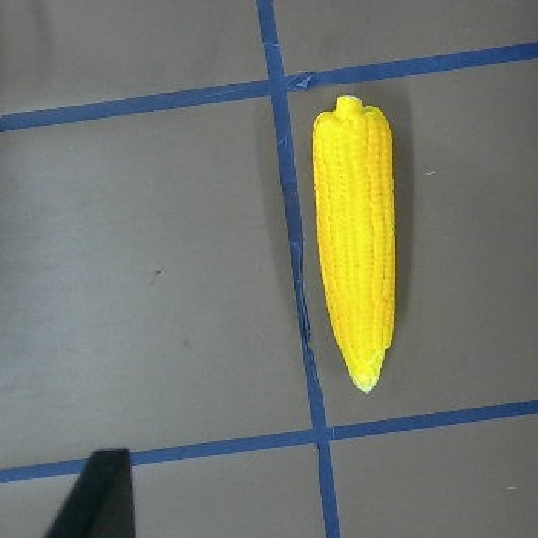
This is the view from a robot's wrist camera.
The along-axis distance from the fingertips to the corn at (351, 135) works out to 0.26 metres.
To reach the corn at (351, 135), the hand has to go right.
